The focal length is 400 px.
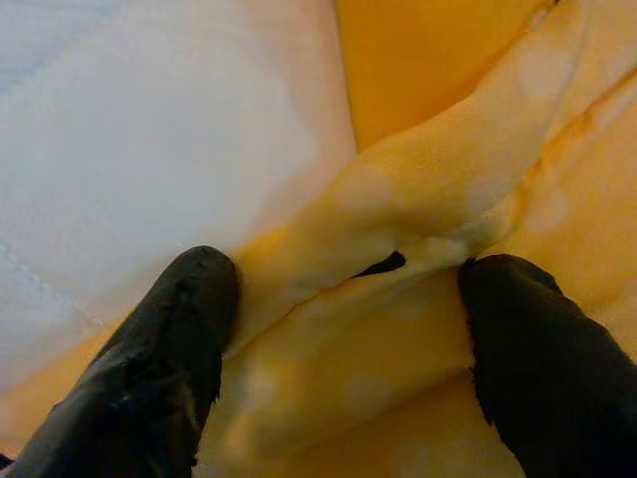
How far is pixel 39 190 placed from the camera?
0.102 m

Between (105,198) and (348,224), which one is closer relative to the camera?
(348,224)

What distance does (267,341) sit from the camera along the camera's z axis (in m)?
0.100

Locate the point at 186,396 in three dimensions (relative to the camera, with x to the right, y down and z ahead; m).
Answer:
(-0.021, 0.026, 0.064)

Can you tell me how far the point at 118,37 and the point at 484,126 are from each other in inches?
3.56

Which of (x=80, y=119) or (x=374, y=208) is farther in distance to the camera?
(x=80, y=119)

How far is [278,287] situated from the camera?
9.5cm

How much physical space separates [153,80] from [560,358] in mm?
110

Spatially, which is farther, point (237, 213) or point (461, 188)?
point (237, 213)

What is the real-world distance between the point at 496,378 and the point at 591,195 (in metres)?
0.050

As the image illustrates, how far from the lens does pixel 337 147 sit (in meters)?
0.102

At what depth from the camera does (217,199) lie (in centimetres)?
10.4

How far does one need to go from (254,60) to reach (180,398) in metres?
0.086

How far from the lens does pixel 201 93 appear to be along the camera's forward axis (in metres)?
0.108

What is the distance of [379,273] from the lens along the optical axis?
0.091m

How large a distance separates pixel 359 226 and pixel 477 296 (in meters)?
0.030

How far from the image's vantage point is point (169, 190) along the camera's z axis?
105mm

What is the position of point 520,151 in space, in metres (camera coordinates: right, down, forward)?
(0.041, -0.017, 0.080)

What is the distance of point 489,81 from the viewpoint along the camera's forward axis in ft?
0.254

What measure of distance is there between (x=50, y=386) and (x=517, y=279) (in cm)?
11.5

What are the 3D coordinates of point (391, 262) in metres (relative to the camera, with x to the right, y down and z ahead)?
(0.017, 0.006, 0.090)
